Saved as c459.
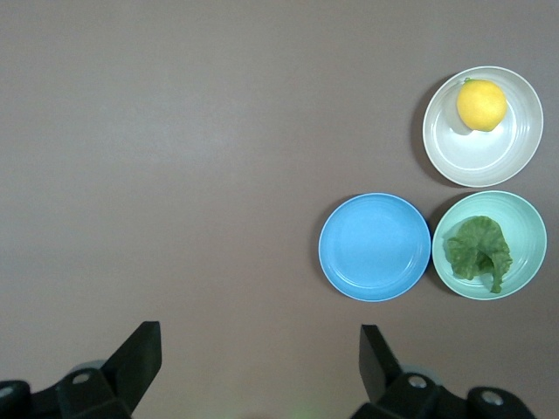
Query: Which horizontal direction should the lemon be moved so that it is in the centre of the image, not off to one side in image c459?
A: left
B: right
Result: A
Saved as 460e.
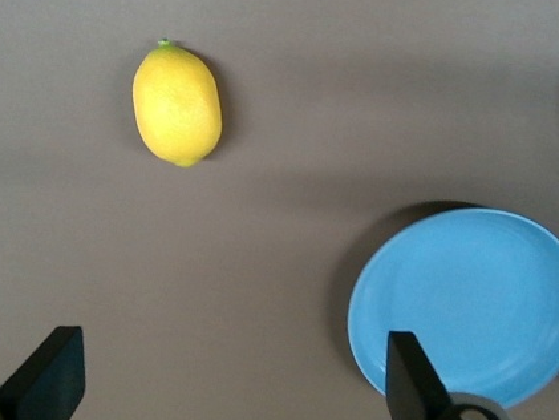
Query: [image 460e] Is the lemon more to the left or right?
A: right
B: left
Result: B
